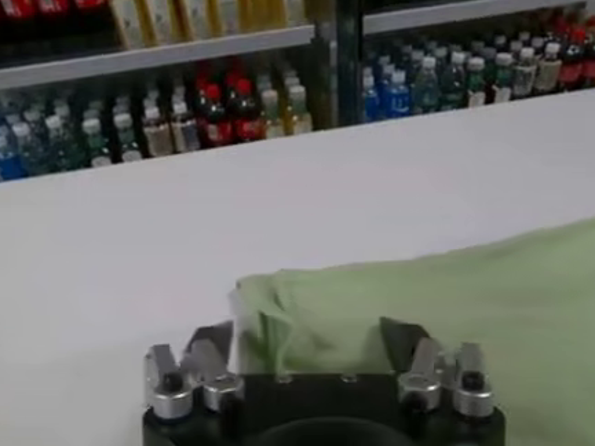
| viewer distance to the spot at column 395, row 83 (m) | 1.171 |
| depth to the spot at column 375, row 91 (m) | 1.176 |
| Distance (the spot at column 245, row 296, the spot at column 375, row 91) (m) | 1.019 |
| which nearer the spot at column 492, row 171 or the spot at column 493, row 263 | spot at column 493, row 263 |
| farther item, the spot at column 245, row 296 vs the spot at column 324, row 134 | spot at column 324, row 134 |
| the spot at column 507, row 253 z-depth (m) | 0.278 |
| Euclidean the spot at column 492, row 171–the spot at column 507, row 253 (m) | 0.100 |
